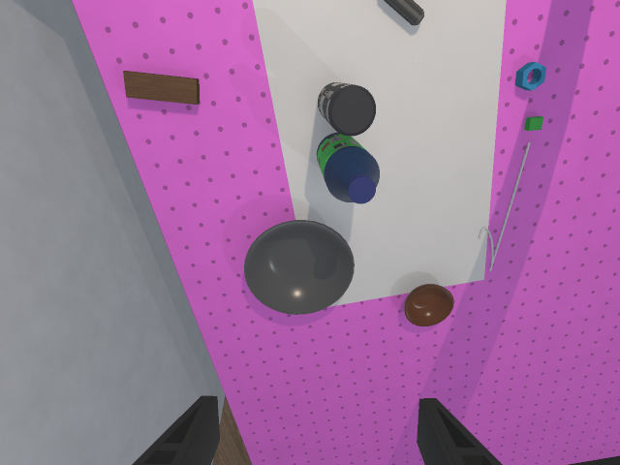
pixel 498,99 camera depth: 19.6 in
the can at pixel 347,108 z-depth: 14.2 in
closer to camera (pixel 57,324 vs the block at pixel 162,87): The block at pixel 162,87
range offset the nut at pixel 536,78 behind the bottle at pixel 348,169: 4.1 in
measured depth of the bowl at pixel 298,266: 23.3 in
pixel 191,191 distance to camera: 20.7 in
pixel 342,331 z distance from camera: 26.3 in
